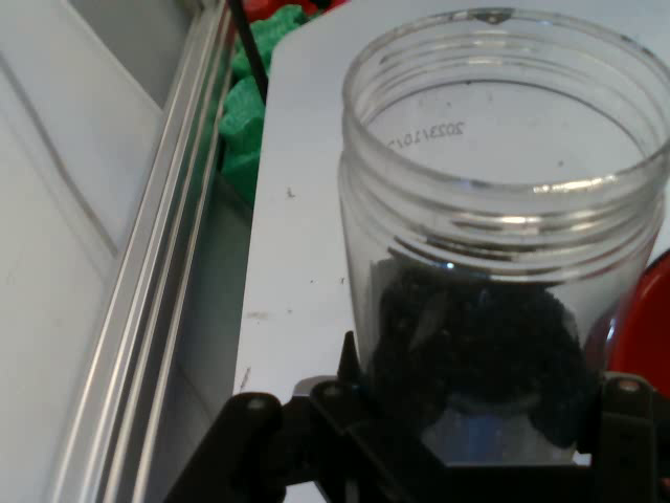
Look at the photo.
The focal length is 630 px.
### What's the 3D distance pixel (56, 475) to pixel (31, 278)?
187 mm.

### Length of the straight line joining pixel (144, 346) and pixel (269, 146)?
228 mm.

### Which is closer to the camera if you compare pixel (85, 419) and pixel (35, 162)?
Pixel (85, 419).

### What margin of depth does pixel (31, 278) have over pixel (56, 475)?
85 mm.

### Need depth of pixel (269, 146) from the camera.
639 mm.

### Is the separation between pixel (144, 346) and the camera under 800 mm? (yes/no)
Yes.

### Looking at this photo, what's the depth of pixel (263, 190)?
596 mm.

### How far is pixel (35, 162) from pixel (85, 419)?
270 mm.

